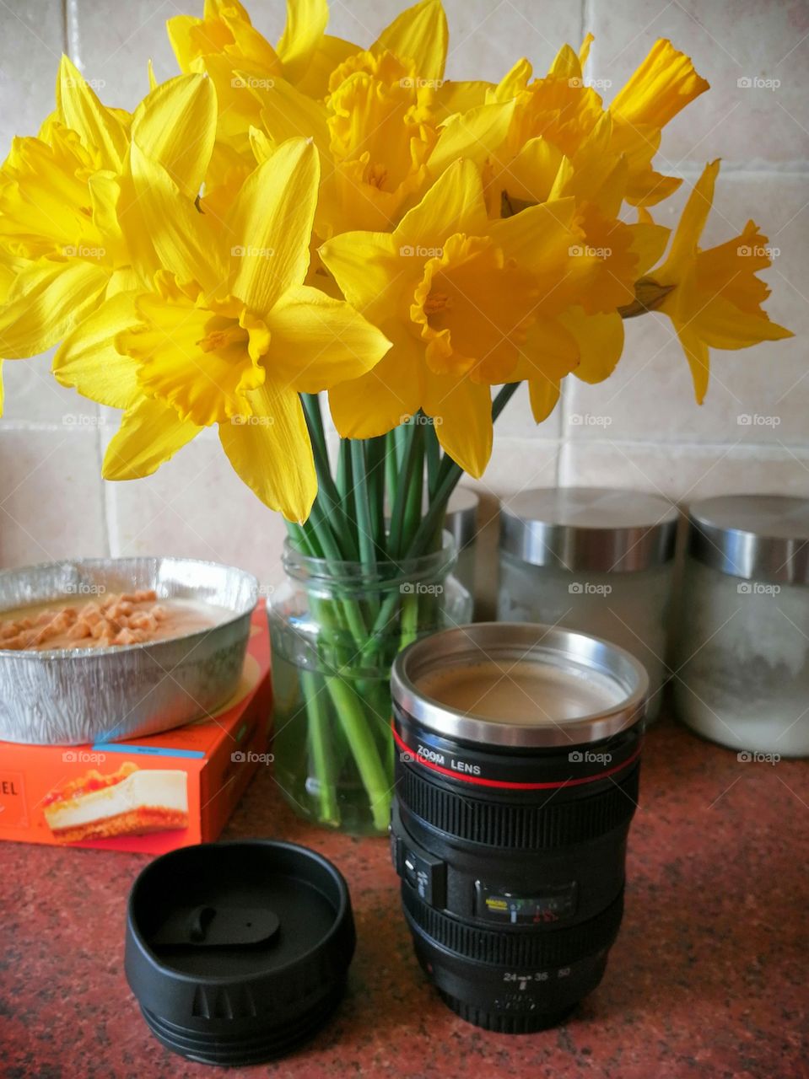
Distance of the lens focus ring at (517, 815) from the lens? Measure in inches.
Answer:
17.4 in
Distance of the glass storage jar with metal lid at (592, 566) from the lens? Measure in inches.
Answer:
25.3 in
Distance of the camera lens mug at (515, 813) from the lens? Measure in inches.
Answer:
17.4 in
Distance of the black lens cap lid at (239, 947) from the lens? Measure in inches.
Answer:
18.8 in
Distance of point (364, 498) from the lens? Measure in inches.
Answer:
20.6 in
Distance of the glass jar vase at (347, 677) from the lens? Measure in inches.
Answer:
21.7 in
